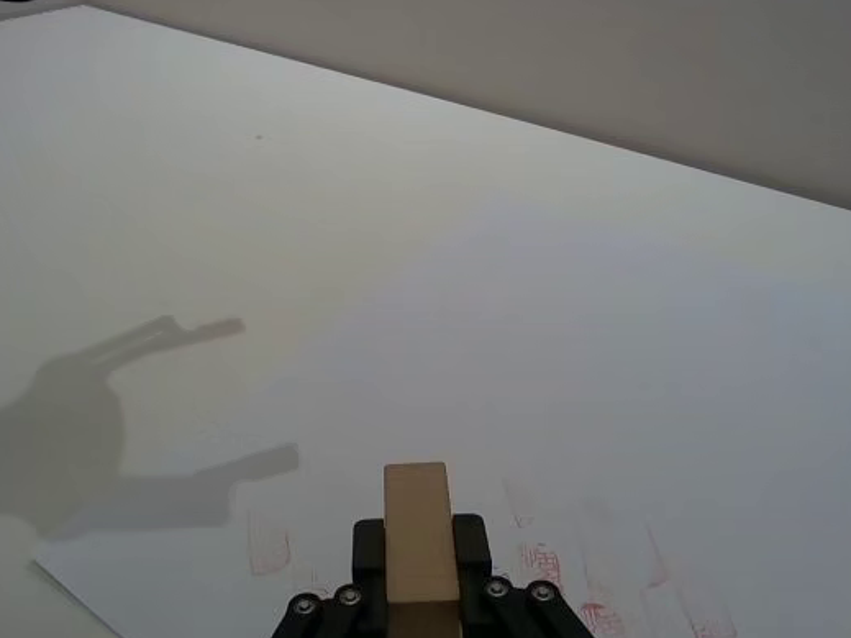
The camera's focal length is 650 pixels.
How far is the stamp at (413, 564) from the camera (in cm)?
15.3
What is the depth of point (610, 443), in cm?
23.6
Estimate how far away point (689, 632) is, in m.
0.18
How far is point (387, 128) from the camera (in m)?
0.45
